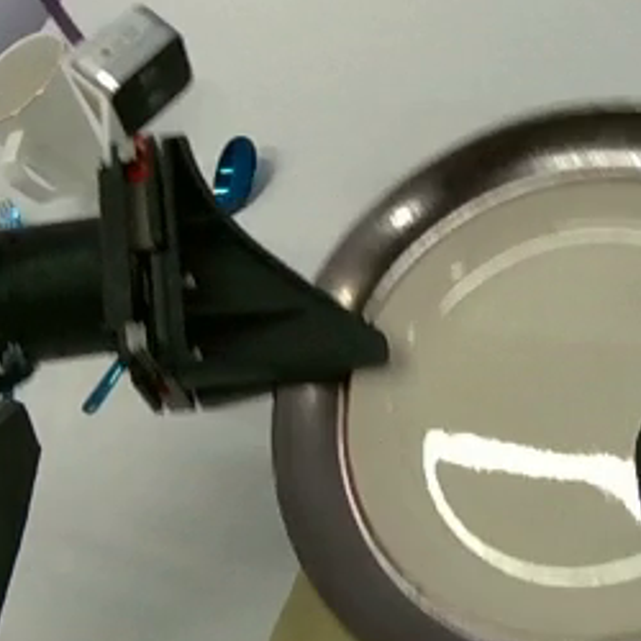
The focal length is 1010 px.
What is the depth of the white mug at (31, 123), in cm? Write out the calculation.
Physical size ~ 11.5 cm
Edges: (6, 50), (58, 197)
Size in the image = sqrt((58 - 6)**2 + (197 - 50)**2) = 156 px
Distance from the camera = focal length * physical size / size in the image = 1010 * 11.5 / 156 = 74.5 cm
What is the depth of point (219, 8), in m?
0.839
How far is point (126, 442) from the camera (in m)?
0.605
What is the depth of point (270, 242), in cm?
64.4
